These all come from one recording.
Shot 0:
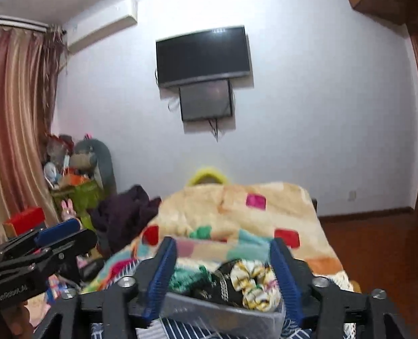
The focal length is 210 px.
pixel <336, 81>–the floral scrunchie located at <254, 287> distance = 5.6ft
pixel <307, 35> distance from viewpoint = 4.2ft
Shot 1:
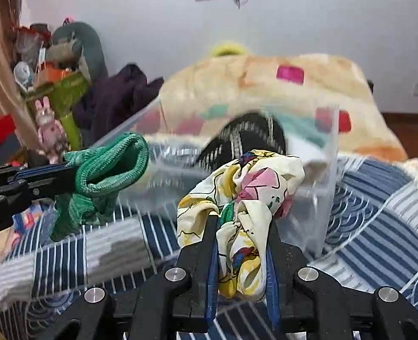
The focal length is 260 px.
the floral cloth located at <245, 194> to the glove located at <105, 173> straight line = 0.3ft
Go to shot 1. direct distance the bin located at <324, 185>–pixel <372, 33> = 5.0ft
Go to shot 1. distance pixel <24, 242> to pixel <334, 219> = 1.2ft
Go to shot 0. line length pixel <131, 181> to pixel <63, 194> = 2.1ft
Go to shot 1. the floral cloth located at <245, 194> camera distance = 0.4ft
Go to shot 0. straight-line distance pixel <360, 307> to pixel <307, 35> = 6.0ft
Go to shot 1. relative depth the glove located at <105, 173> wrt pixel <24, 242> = -0.3ft
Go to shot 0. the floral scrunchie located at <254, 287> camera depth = 0.8ft
